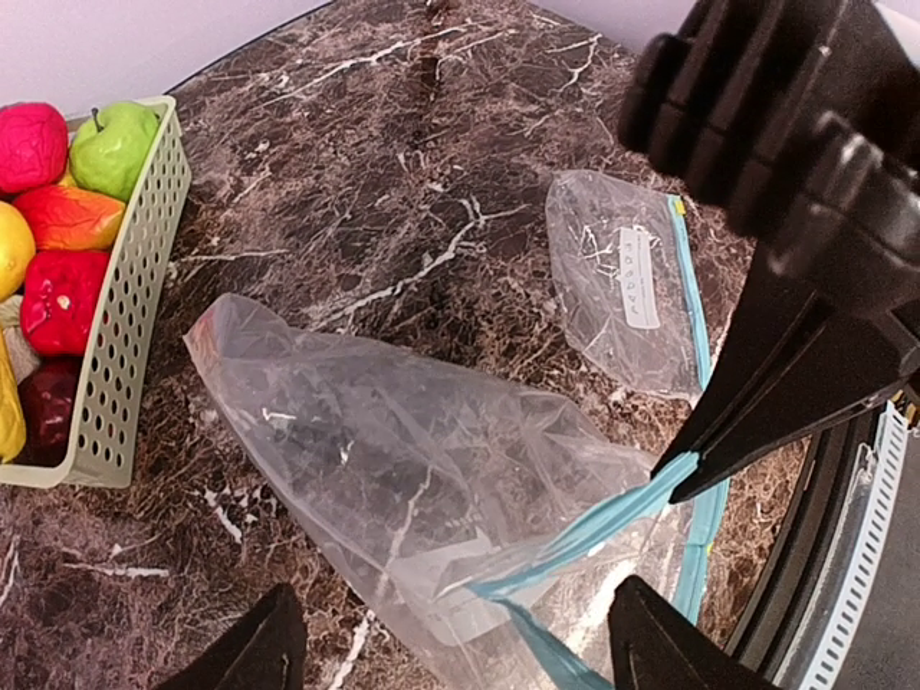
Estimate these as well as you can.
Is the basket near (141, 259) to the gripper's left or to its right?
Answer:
Left
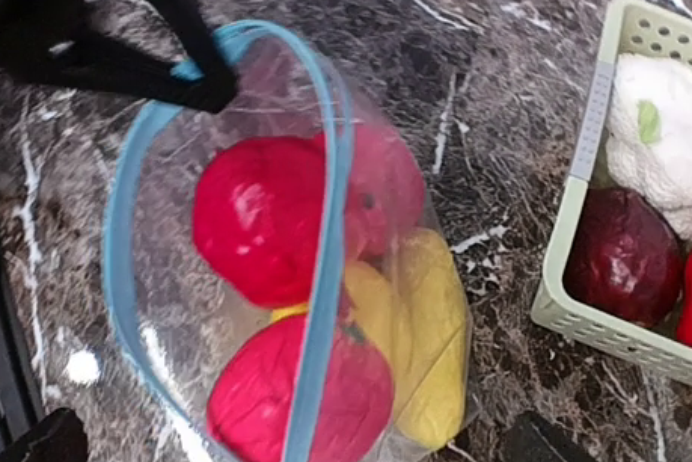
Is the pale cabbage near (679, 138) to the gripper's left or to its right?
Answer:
Right
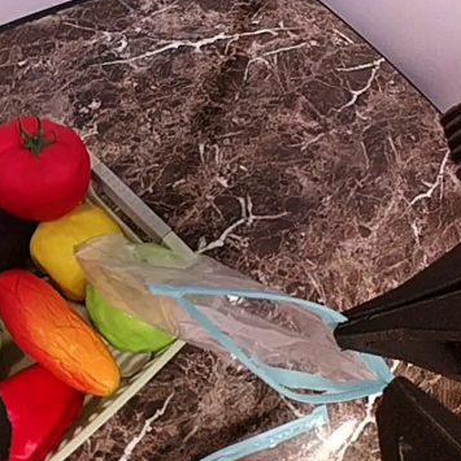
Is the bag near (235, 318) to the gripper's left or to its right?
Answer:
Right
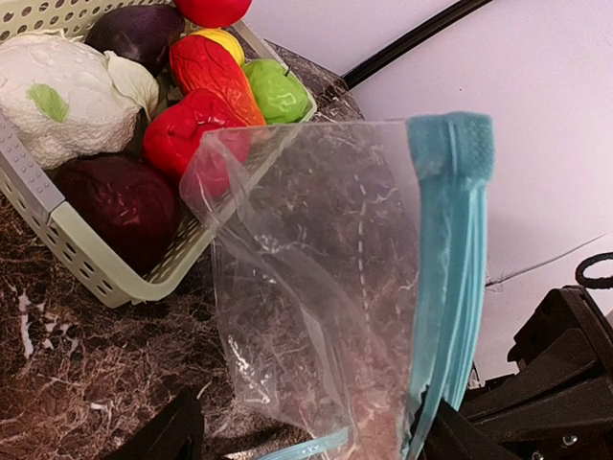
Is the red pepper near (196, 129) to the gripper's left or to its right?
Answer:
Left
